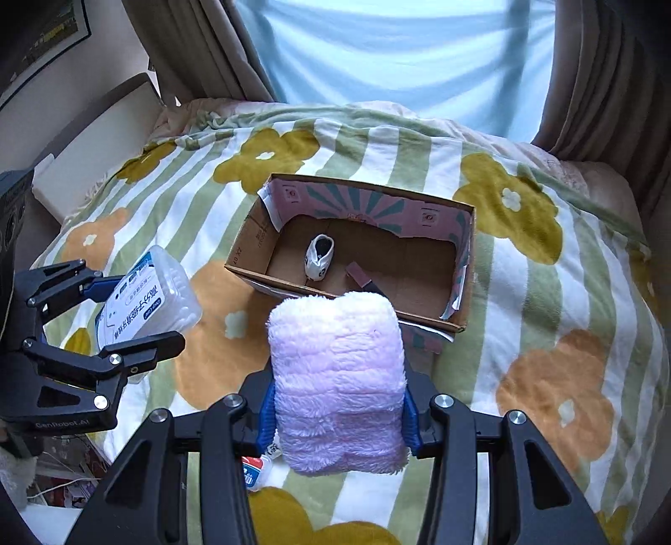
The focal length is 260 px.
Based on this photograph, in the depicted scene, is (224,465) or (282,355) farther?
(282,355)

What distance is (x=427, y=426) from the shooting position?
0.067 meters

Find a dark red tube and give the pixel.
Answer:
(360,275)

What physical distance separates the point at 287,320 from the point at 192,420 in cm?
5.1

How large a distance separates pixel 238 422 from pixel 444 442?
0.200 ft

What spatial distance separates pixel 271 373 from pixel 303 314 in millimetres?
26

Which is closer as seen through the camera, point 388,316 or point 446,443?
point 446,443

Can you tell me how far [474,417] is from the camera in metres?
0.063

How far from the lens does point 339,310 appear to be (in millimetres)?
98

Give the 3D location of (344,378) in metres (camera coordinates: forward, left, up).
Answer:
(0.084, -0.004, -0.034)

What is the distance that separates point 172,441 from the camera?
54mm

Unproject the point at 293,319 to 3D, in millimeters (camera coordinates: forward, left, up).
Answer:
(95, 15, -15)

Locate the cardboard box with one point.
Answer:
[247,260]

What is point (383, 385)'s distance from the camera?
0.082m

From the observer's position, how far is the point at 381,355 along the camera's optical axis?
87mm

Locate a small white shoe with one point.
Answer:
[318, 256]

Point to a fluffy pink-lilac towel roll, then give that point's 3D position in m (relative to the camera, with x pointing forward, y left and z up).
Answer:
[337,377], at (0.084, -0.001, -0.034)

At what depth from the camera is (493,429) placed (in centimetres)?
6.1

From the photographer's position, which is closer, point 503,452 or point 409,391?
point 503,452

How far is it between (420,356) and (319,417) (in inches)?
10.60

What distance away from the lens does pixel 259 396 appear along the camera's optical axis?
7.8cm
